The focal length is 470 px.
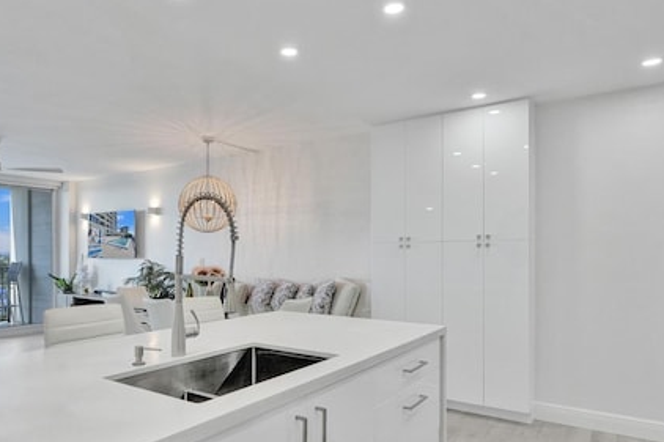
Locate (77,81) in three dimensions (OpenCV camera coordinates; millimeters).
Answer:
(-1768, -970, 3154)

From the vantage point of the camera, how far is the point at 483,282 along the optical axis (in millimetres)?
3849

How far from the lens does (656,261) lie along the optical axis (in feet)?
11.6

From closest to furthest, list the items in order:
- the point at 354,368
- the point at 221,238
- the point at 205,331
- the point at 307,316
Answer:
the point at 354,368 → the point at 205,331 → the point at 307,316 → the point at 221,238

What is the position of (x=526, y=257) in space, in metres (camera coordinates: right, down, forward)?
(1.43, 0.28, 3.69)

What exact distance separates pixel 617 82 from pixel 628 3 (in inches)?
48.2

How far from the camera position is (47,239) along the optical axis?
7.54m

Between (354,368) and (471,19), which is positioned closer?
(354,368)

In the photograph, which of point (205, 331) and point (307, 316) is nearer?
point (205, 331)

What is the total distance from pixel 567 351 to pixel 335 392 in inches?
116

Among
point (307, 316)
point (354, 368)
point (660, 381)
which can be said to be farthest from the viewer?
point (660, 381)

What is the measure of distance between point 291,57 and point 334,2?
67 cm

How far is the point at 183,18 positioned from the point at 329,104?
65.5 inches

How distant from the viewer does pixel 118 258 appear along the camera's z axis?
7030 mm

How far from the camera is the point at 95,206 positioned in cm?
744

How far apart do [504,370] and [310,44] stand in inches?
109

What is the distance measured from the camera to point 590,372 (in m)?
3.70

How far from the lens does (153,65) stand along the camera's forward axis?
2.95 metres

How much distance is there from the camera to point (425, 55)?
115 inches

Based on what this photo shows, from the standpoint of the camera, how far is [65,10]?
223cm

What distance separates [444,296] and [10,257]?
6.47m

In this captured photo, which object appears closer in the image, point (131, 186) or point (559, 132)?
point (559, 132)

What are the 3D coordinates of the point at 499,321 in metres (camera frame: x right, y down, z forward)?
(1.27, 0.78, 3.76)
